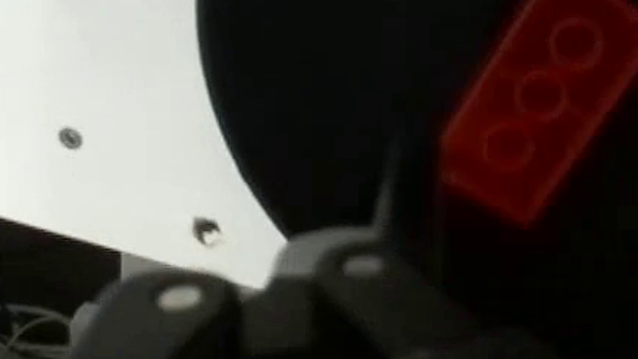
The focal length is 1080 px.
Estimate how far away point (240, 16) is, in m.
0.242
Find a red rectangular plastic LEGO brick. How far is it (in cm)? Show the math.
Location: (550, 96)
Edges: (486, 63), (600, 133)
Size in the image = √((600 − 486)² + (133 − 63)²) = 134 px
True size ≈ 3.2 cm
Depth = focal length × true size / size in the image = 1080 × 3.2 / 134 = 25.8 cm
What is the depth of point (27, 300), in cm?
146.1
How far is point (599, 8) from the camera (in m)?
0.249
